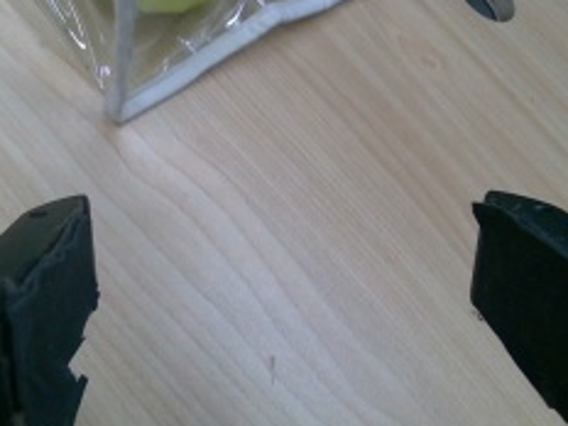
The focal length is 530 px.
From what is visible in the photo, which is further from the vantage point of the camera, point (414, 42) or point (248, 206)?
point (414, 42)

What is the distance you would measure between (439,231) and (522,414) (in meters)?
0.088

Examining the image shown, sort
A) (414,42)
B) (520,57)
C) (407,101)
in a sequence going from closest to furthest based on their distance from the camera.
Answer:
(407,101) < (414,42) < (520,57)

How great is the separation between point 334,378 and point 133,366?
79 mm

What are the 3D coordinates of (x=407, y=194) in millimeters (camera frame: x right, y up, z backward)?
(61, 10, -270)

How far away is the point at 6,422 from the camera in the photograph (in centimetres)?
6.3

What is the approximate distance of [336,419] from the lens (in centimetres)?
21.1

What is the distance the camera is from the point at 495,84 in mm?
334

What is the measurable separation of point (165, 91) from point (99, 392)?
12.8 cm

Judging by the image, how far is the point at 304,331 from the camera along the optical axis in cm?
22.0

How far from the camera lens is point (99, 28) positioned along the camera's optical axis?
0.235 m

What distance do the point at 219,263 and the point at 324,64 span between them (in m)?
0.129

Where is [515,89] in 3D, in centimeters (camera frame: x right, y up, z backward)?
(14.4, 7.8, -34.0)

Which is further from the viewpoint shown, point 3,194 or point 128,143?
point 128,143

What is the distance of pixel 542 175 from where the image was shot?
1.043ft

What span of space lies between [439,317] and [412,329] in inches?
0.66

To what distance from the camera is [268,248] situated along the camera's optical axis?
227mm

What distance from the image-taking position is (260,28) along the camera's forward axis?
261mm

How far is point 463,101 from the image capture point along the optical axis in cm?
31.6

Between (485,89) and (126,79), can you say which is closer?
(126,79)

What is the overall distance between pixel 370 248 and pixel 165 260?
0.095 m

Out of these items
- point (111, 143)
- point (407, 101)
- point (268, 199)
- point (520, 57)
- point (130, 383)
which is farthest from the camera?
point (520, 57)

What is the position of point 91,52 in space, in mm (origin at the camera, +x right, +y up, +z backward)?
(-86, 72, -229)
